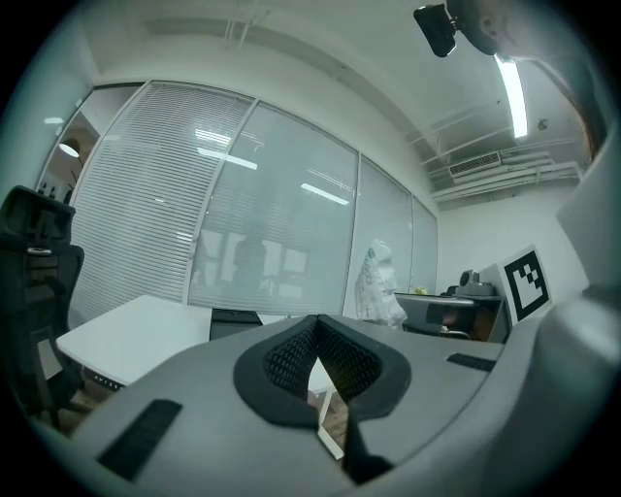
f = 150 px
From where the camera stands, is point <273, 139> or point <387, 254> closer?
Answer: Point <387, 254>
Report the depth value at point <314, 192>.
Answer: About 104.8 cm
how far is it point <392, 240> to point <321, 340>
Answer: About 166.0 cm
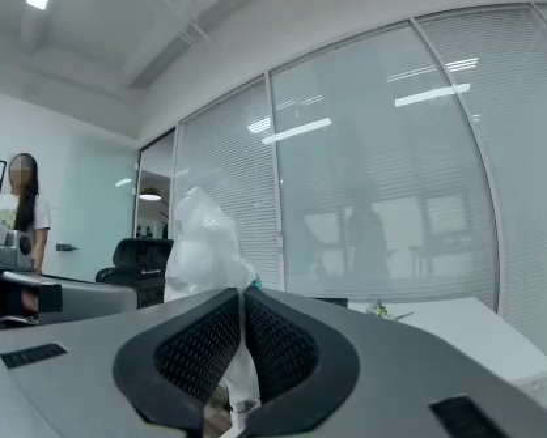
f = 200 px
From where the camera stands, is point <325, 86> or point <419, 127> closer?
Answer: Point <419, 127>
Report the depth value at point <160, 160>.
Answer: About 200.3 cm
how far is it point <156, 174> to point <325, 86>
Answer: About 208.5 cm
